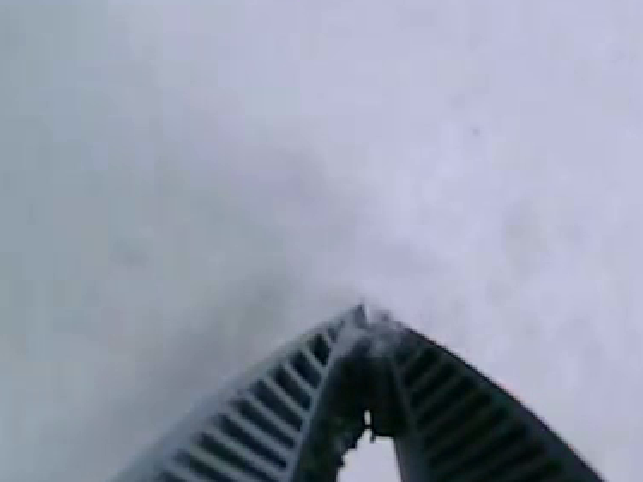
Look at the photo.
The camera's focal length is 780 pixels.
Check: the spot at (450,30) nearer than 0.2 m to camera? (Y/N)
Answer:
Y.
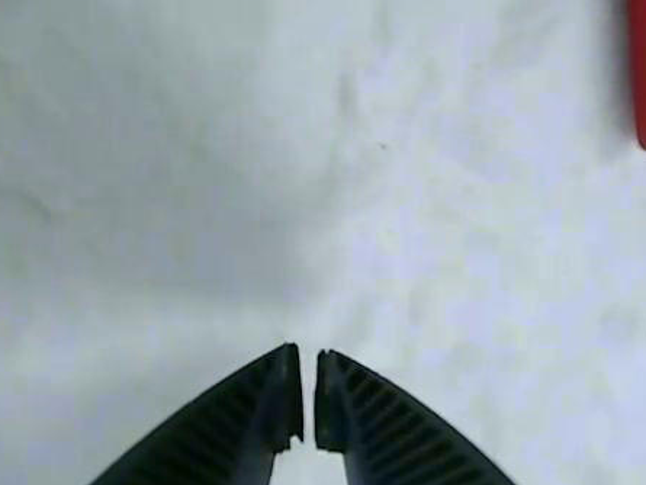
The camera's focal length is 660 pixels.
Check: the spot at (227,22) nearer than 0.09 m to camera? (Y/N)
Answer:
N.
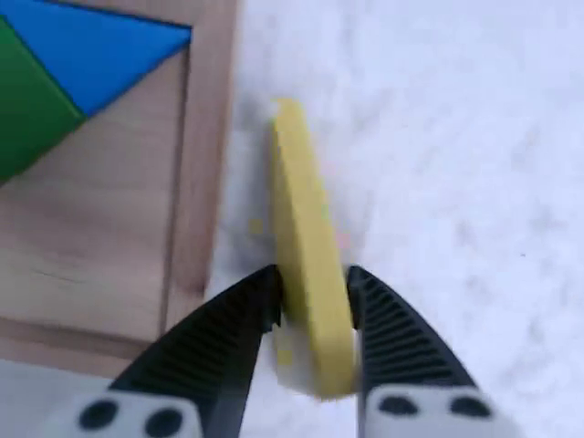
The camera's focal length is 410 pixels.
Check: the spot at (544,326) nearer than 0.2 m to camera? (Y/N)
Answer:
Y.
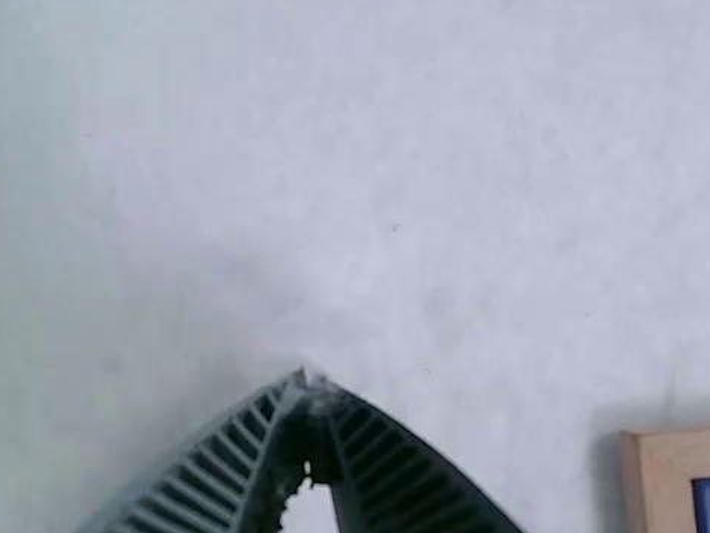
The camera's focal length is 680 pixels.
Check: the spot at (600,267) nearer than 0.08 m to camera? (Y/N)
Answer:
N.
